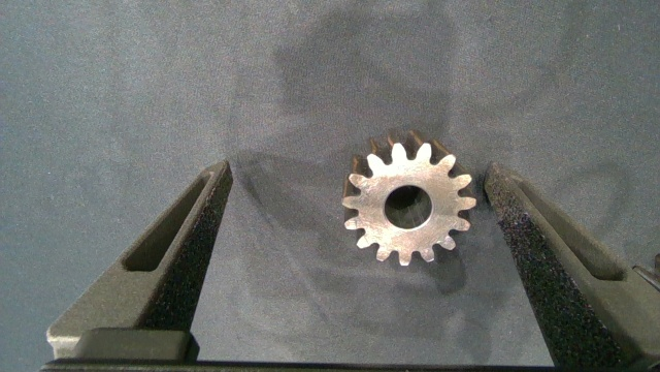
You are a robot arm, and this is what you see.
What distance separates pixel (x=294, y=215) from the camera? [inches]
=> 5.5 in
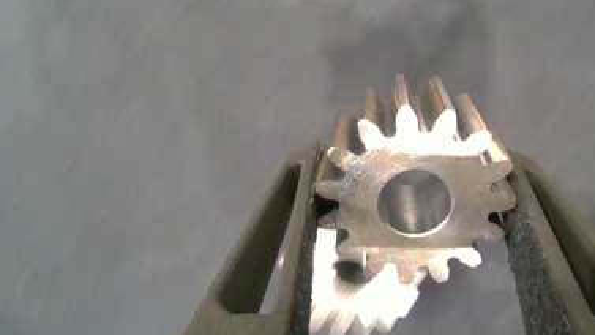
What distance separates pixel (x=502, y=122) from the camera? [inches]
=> 7.5 in
